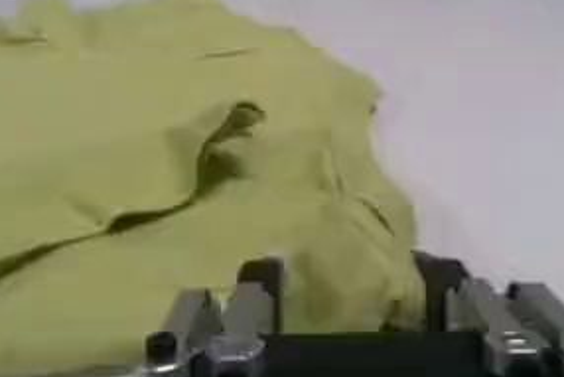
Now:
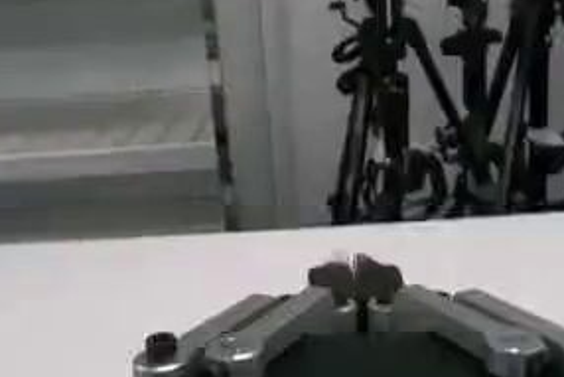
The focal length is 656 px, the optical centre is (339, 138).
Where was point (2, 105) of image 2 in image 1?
out of view
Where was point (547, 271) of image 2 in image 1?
[409, 12]
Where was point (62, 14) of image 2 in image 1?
out of view
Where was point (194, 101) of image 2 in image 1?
out of view
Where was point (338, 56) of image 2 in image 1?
out of view
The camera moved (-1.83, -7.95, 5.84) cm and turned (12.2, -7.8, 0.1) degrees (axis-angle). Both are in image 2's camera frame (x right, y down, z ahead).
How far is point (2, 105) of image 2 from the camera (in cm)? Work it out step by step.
In image 1: out of view, so can't triangulate
Estimated depth: about 129.6 cm
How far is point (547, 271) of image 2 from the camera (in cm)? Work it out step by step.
In image 1: (409, 12)
Lens distortion: small
Without the rotation = (409, 12) rotated by (-12.2, 7.8, -0.1) degrees = (499, 152)
Shift in y = 152 - 271 = -119 px
Pixels from centre = 152 - 138 = 14 px
Depth = (focal length * move down - pixels from centre * move ahead) / shift = (656 * (-7.95) - 14 * 5.84) / (-119) = (-5215.2 - 81.76) / (-119) = -5296.96 / (-119) = 44.5 cm
